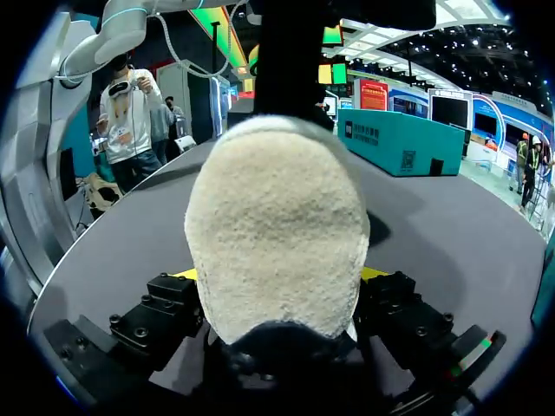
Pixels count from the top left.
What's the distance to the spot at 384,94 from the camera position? 4.685 metres, roughly.
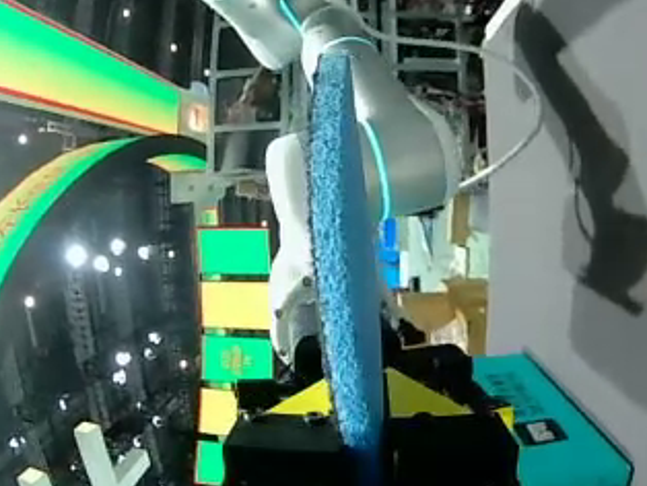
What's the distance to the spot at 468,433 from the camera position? 0.075 metres, roughly.
